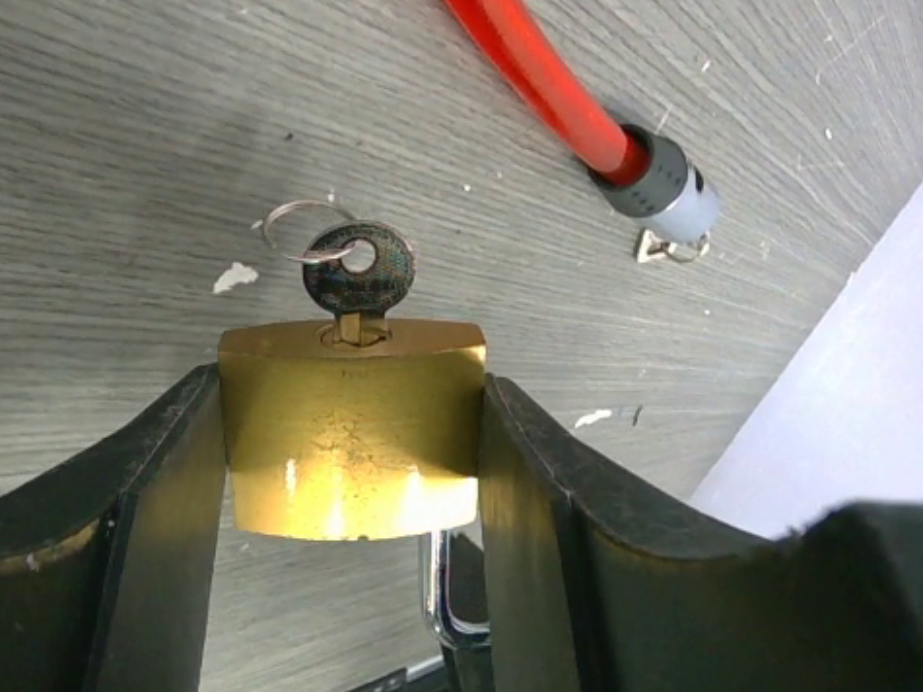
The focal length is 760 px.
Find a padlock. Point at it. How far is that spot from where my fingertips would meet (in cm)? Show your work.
Where the fingertips would meet: pixel (346, 387), depth ~ 14.9 cm
Padlock: pixel (350, 413), depth ~ 13.0 cm
Ahead = object depth - fingertip depth = 13.0 - 14.9 = -1.9 cm
Right of the fingertips ~ 0.1 cm
Down from the fingertips ~ 0.2 cm
Straight-line distance = sqrt(ahead**2 + right**2 + down**2) = sqrt((-1.9)**2 + 0.1**2 + 0.2**2) = 1.9 cm
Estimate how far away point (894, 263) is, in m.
0.544
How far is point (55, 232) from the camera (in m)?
0.130
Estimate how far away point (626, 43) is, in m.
0.206
